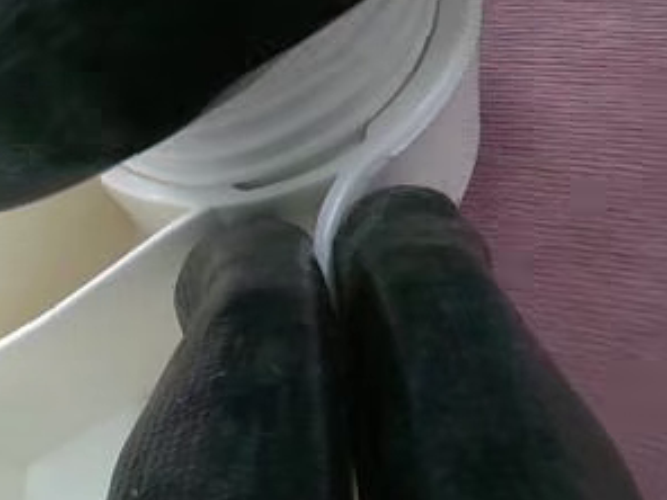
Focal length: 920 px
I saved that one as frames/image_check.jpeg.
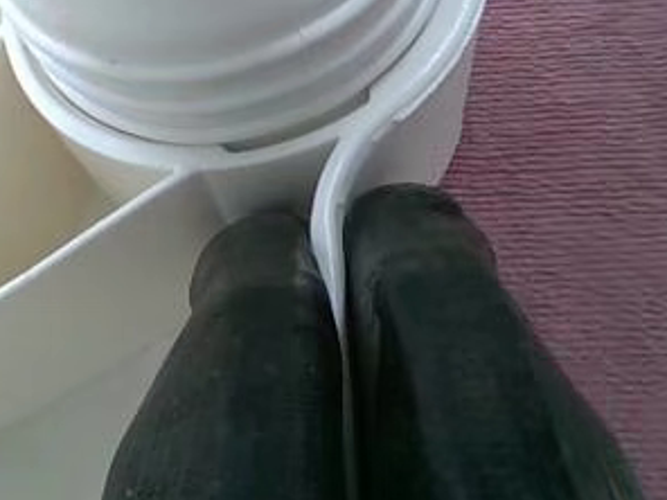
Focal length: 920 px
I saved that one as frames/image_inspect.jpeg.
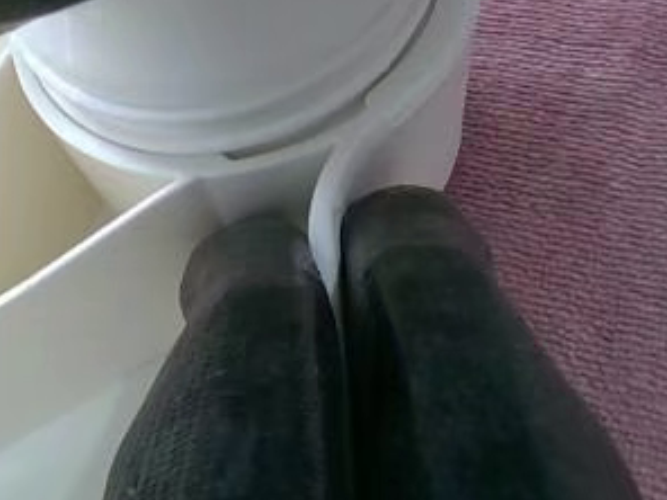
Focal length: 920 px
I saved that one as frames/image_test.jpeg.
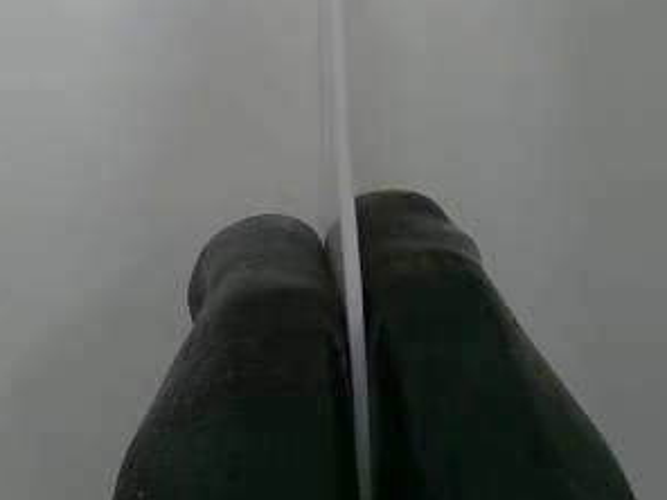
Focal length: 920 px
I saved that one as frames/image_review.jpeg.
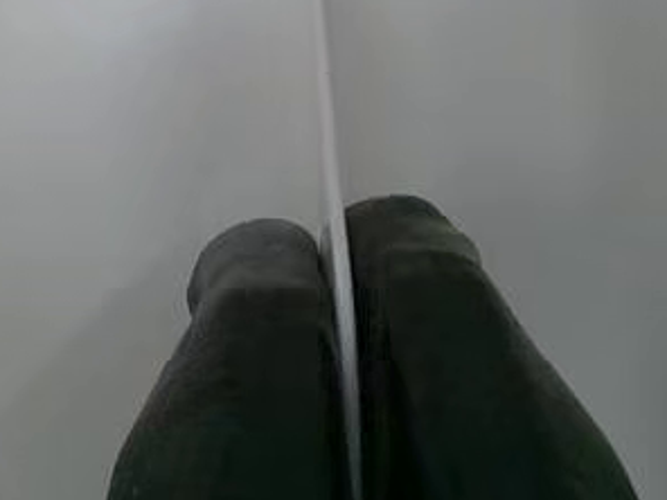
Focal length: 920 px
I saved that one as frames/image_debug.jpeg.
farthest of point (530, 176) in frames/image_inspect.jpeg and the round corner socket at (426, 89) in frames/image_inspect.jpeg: Point (530, 176) in frames/image_inspect.jpeg.
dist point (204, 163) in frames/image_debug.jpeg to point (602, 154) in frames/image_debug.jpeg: 5.2 cm.
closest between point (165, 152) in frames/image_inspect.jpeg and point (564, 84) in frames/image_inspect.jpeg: Point (165, 152) in frames/image_inspect.jpeg.
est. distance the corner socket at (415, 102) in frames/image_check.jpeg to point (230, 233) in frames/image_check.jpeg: 2.5 cm.
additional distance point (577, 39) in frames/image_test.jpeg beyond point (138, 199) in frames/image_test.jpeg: 5.8 cm.
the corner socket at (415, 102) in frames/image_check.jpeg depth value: 10.1 cm.
